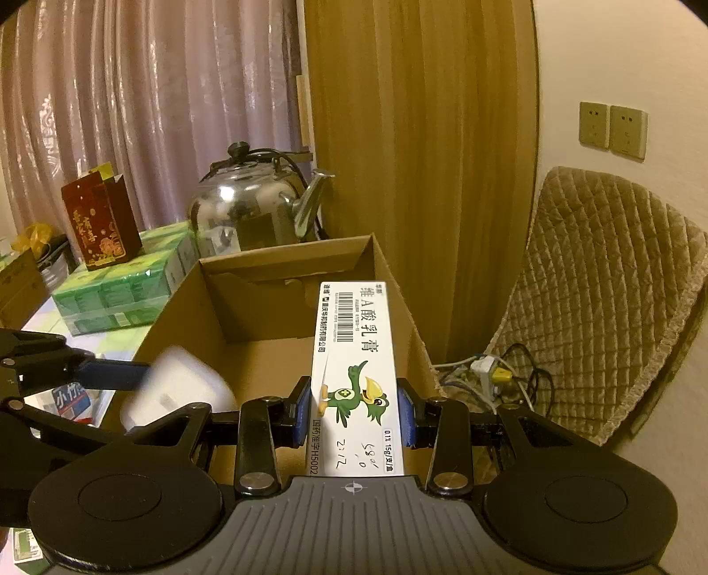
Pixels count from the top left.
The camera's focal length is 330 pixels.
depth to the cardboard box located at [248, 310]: 396 millimetres
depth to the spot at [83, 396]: 313 millimetres
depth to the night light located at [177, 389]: 145 millimetres
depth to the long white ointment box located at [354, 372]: 133 millimetres
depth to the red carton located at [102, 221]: 421 millimetres
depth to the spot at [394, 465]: 104 millimetres
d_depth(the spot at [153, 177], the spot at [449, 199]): 572 millimetres
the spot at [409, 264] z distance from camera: 733 millimetres
